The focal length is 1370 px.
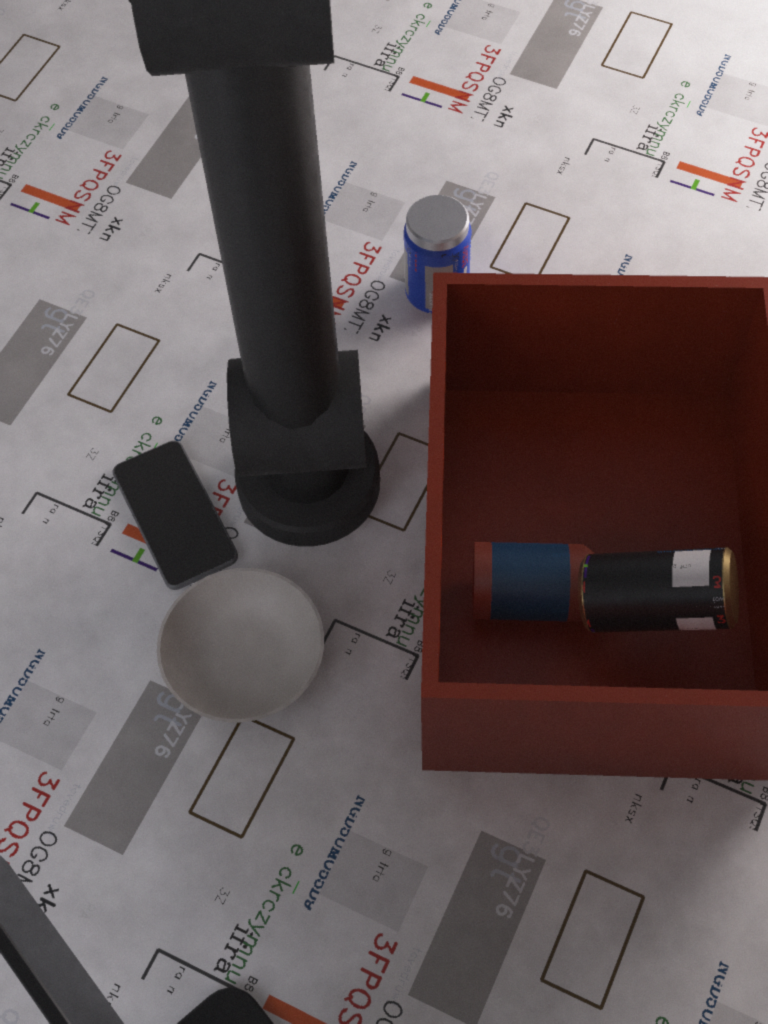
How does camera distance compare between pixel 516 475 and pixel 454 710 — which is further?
pixel 516 475

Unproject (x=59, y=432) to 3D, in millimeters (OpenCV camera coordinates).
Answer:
(-318, -78, 1348)

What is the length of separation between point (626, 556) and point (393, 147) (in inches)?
24.24

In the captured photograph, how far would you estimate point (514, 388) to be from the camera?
4.419 ft

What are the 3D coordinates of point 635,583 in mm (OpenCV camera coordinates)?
(203, 58, 1107)

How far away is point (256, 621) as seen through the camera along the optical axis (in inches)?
48.75

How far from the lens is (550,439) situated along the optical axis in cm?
132.3

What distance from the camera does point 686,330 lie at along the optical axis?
4.113ft

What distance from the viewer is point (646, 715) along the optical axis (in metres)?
1.04

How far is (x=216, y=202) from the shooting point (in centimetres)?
94.6

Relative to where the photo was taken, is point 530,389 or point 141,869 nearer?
point 141,869

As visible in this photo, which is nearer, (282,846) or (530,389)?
(282,846)

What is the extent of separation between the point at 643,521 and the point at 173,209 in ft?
2.01

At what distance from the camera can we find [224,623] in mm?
1238

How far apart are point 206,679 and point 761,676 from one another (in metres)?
0.48

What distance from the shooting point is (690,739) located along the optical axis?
1077mm

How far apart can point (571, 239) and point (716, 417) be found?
259 millimetres
